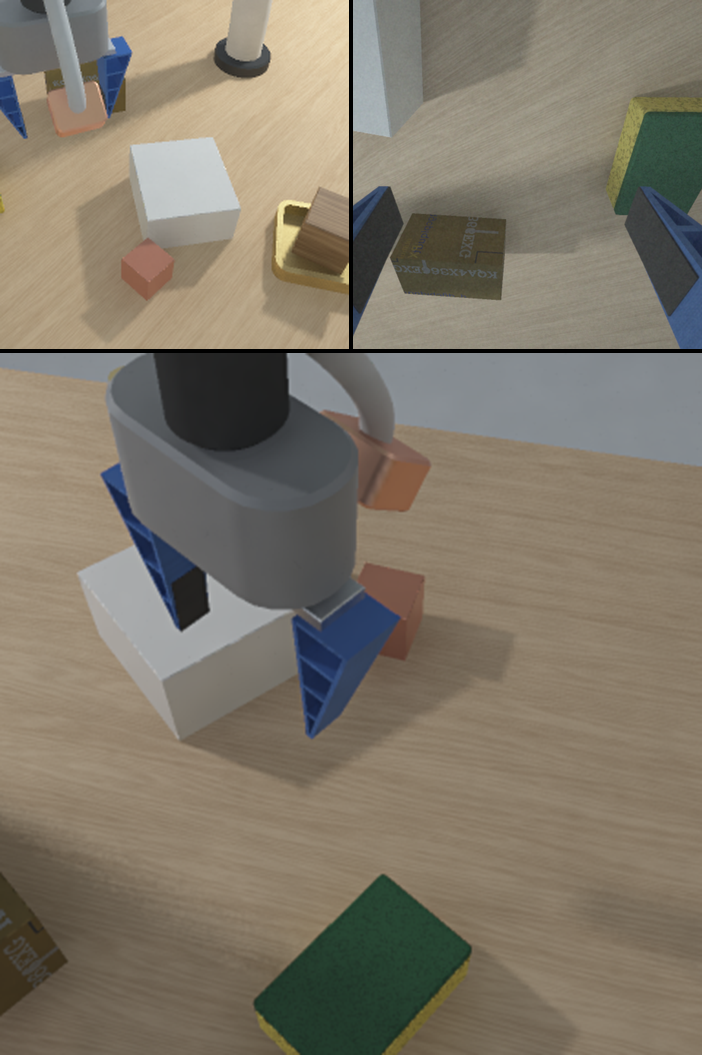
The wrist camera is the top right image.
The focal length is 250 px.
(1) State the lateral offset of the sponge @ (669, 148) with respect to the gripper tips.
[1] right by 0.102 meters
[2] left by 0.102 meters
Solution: [1] right by 0.102 meters
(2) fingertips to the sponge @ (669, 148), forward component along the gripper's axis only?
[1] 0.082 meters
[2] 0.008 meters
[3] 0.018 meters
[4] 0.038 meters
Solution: [1] 0.082 meters
